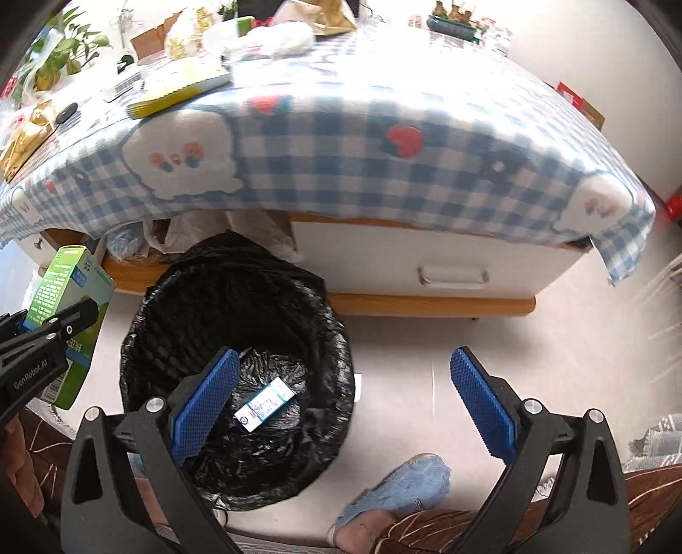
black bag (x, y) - (239, 341)
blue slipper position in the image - (397, 486)
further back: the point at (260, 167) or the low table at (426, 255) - the low table at (426, 255)
